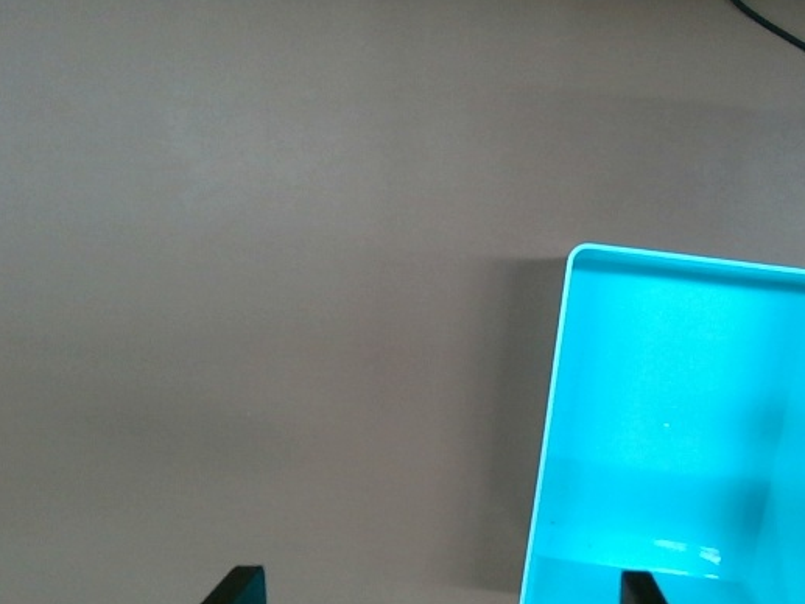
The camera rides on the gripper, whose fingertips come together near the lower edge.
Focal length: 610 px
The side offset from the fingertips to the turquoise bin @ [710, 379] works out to 21.3 centimeters right.
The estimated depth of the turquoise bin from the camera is 53.7 centimeters.
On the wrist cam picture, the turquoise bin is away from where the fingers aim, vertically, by 0.1 centimeters up.
